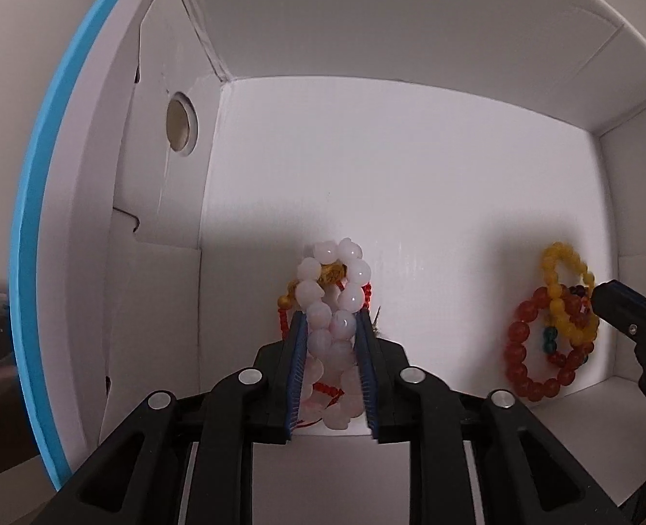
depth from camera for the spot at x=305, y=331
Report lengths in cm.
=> About 11.0 cm.
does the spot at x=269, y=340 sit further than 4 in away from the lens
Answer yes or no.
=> Yes.
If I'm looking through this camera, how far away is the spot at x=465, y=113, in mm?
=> About 167 mm.
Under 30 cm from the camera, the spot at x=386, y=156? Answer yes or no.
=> Yes.
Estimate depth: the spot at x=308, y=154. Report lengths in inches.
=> About 6.4 in.
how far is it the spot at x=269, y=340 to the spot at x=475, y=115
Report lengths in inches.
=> About 7.7 in.
